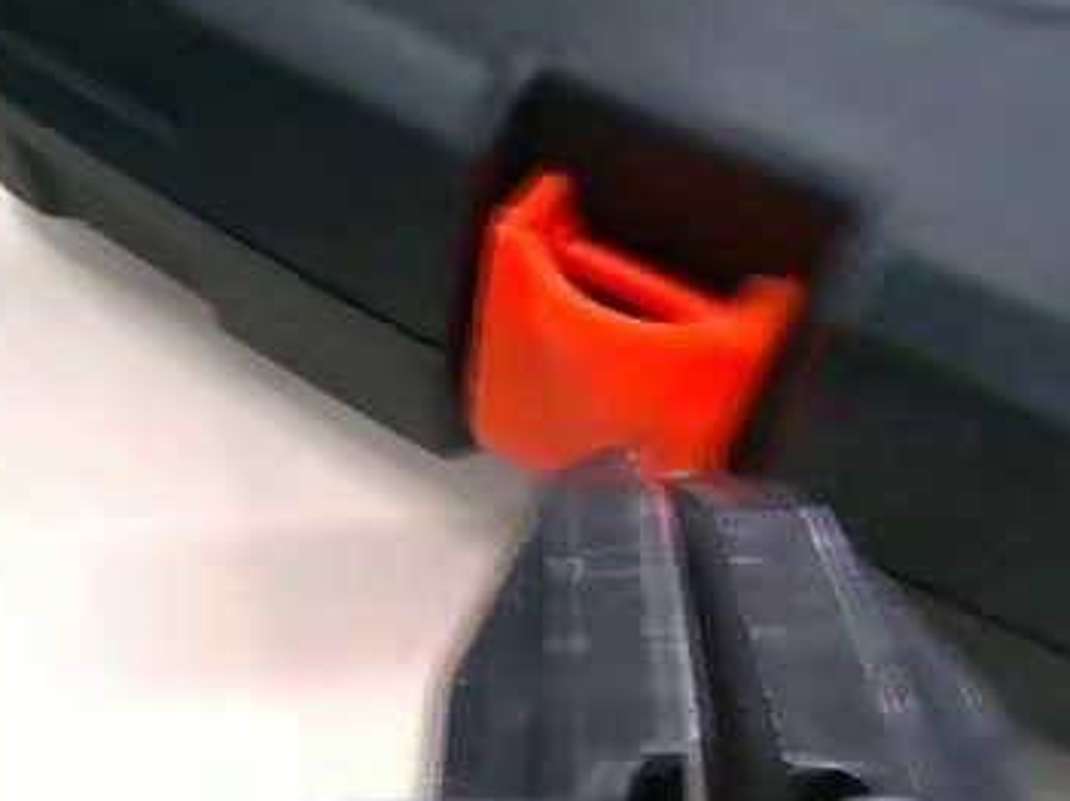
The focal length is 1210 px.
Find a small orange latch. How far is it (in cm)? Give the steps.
Location: (595, 348)
Edge pixels: (481, 292), (744, 413)
Span in the image = √((744 − 481)² + (413 − 292)²) = 289 px
True span ≈ 3.0 cm
Depth = focal length × true span ÷ span in the image = 1210 × 3.0 ÷ 289 = 12.6 cm
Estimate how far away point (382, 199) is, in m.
0.129
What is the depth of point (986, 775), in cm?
6.3
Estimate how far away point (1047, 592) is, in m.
0.121
